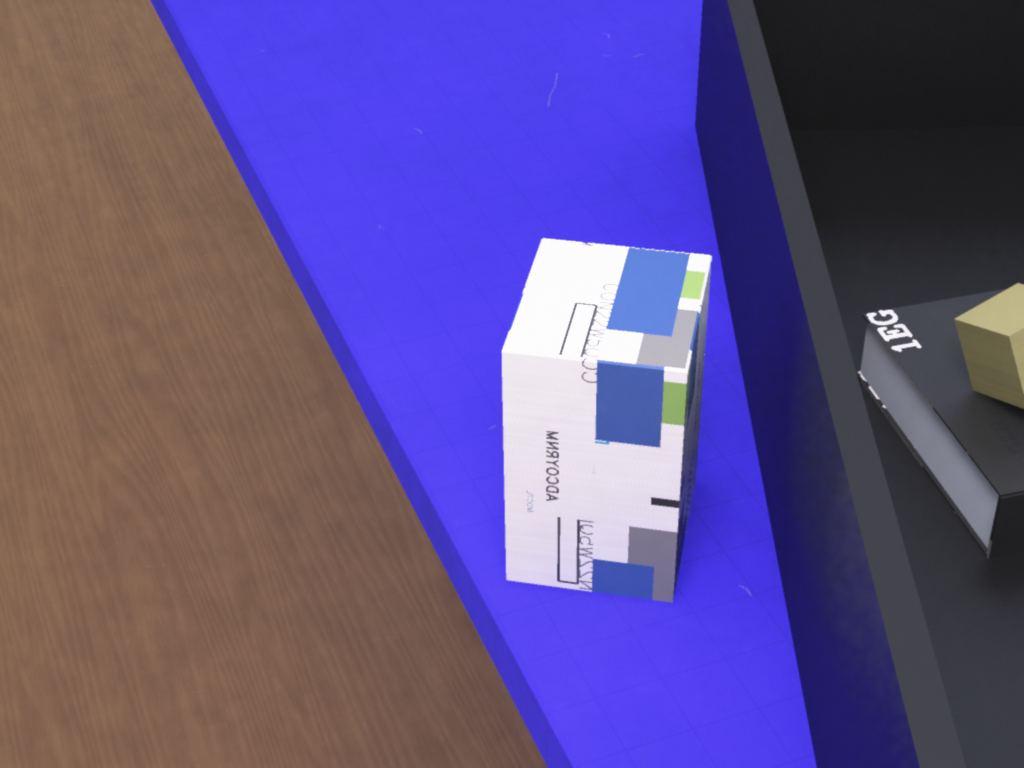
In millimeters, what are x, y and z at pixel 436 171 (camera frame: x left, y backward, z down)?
(41, -914, -114)

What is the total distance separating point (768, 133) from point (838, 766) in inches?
10.72

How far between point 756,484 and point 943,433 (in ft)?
0.26

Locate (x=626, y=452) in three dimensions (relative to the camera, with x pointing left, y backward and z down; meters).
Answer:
(-0.041, -0.612, 0.025)

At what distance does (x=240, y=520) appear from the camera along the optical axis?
6.433 feet

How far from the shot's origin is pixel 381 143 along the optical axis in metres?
0.94

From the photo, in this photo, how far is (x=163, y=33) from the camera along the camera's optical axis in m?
2.97

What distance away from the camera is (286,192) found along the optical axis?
35.39 inches

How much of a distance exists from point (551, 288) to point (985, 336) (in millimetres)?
179

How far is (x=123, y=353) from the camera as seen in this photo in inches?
87.50

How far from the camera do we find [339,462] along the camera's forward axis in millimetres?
2041

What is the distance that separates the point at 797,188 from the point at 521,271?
204mm

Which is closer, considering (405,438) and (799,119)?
(405,438)

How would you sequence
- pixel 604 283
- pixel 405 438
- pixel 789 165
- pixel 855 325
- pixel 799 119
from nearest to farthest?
1. pixel 604 283
2. pixel 789 165
3. pixel 405 438
4. pixel 855 325
5. pixel 799 119

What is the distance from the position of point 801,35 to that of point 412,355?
291 millimetres

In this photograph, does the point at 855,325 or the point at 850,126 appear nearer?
the point at 855,325

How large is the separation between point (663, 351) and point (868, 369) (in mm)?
190

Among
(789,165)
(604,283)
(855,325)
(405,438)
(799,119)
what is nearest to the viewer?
(604,283)

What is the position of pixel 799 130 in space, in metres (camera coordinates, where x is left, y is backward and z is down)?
(-0.159, -0.939, -0.140)

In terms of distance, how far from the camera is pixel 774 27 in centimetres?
90.1

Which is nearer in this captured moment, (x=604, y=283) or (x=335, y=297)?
(x=604, y=283)

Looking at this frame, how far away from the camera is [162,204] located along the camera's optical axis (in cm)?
251.8

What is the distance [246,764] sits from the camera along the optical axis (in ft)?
5.50
